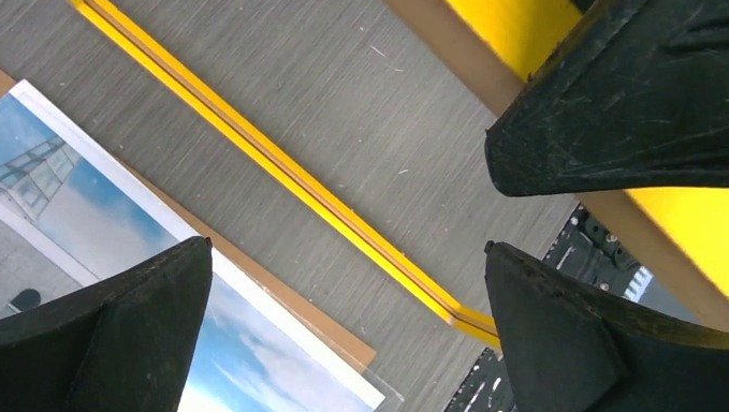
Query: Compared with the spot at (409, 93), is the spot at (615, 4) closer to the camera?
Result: Yep.
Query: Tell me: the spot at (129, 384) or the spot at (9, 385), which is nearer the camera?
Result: The spot at (9, 385).
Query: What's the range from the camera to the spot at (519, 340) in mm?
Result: About 119 mm.
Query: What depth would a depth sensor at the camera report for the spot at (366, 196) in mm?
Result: About 425 mm.
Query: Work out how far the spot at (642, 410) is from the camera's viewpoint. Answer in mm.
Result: About 70 mm.
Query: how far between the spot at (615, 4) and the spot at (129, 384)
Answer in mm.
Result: About 110 mm.
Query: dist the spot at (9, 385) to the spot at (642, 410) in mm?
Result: About 89 mm.
